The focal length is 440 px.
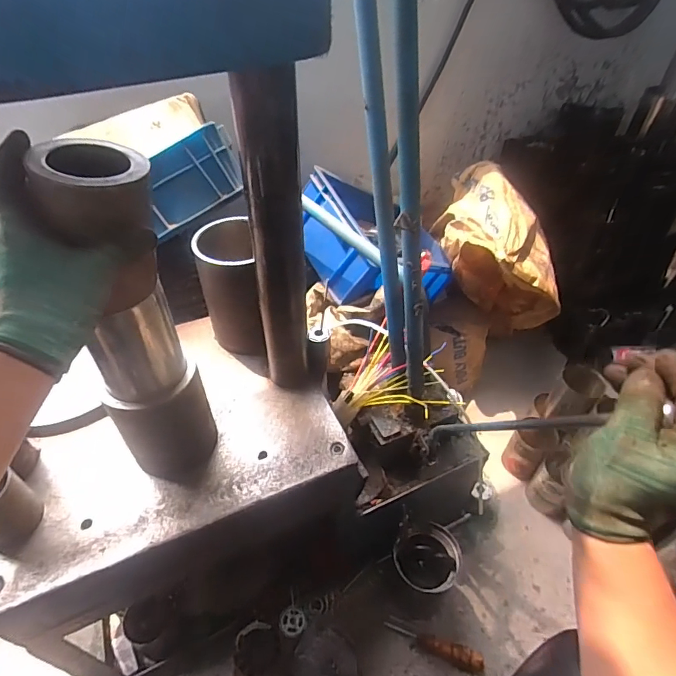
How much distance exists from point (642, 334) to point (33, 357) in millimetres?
1616

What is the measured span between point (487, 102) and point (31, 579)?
1456mm

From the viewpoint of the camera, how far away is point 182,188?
0.74 m

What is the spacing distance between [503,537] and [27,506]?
0.91m

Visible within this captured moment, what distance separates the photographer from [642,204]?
122.2cm

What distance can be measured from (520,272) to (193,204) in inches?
27.35

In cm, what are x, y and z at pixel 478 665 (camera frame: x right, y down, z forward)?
(25.3, 58.9, 79.5)

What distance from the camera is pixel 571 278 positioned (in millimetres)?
1352

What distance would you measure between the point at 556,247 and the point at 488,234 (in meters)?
0.51

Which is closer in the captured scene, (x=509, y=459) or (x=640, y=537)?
(x=640, y=537)

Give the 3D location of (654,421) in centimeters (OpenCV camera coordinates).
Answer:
(21.9, 5.8, 30.6)

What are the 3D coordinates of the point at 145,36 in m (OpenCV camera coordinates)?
(-0.138, -0.217, 0.317)

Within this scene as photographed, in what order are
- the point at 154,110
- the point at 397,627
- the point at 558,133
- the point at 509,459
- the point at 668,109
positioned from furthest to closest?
the point at 558,133
the point at 668,109
the point at 509,459
the point at 397,627
the point at 154,110

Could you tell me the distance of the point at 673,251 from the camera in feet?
4.32

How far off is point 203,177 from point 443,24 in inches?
29.66

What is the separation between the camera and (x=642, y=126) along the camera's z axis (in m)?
1.28

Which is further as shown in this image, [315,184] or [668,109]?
[668,109]

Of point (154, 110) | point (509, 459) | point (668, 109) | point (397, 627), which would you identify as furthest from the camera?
point (668, 109)

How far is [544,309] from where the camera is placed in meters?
1.07

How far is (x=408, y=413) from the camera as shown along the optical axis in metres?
0.77

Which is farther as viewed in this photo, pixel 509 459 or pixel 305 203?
pixel 509 459

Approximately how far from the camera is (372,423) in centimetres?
75.1

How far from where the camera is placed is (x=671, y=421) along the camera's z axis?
0.32m
